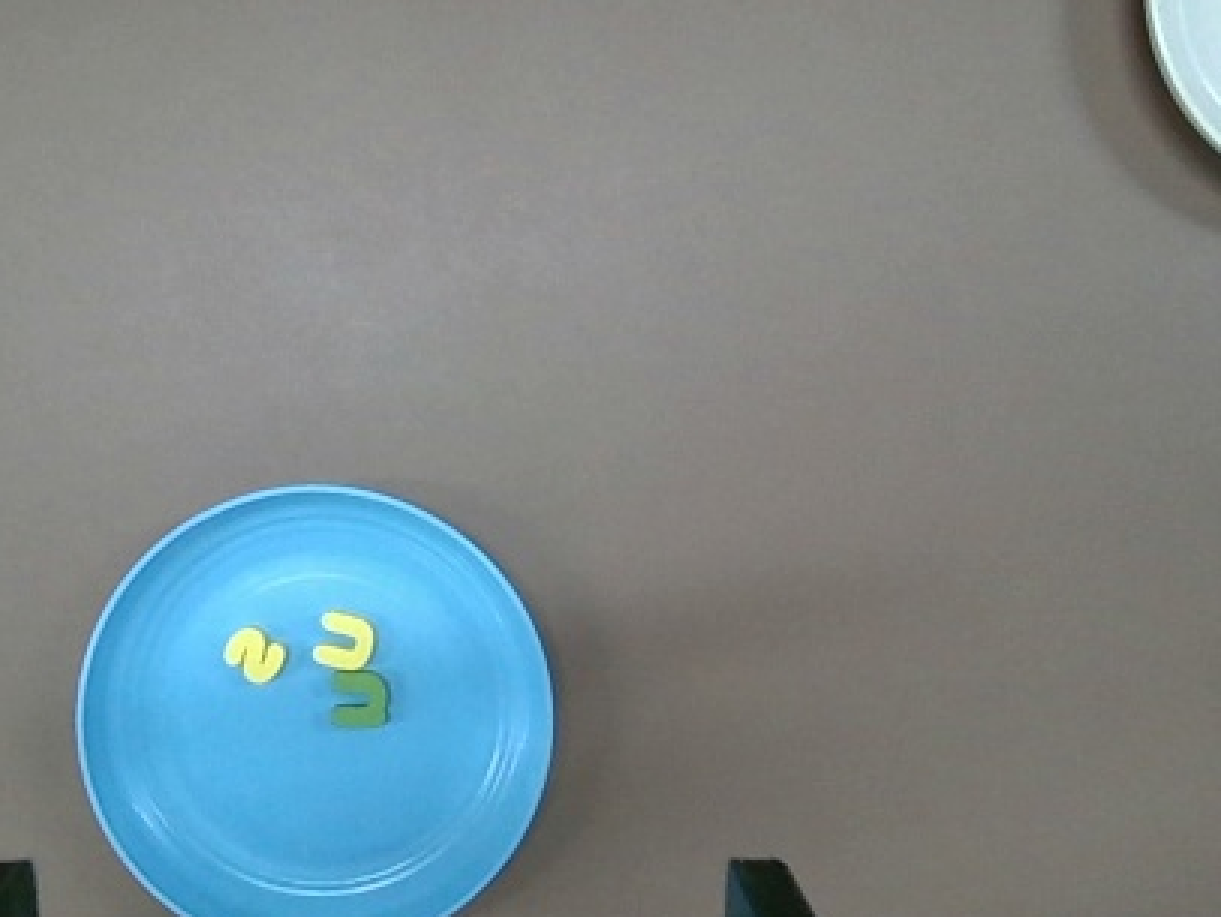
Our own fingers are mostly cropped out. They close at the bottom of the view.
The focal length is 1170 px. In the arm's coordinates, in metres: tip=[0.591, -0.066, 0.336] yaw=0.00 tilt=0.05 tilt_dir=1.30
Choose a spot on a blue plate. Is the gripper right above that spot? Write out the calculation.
Blue plate: at (314, 807)
Where the gripper would land: (427, 559)
Offset right in the picture ≈ -0.050 m
Offset up in the picture ≈ -0.107 m
Picture right, in the arm's axes = (cos(yaw), sin(yaw)) = (cos(0.00), sin(0.00)) = (1.000, 0.000)
Picture up, in the arm's axes = (-sin(yaw), cos(yaw)) = (0.000, 1.000)
Move = offset right × picture right + offset up × picture up = -0.050 × (1.000, 0.000) + (-0.107) × (0.000, 1.000) = (-0.050, -0.107) m
Goal = tip + move = (0.591, -0.066) + (-0.050, -0.107) = (0.541, -0.173) m
Distance to move = √((-0.050)² + (-0.107)²) = 0.118 m
Lined up (within 0.02 m)? 0.118 ≥ 0.02, so no
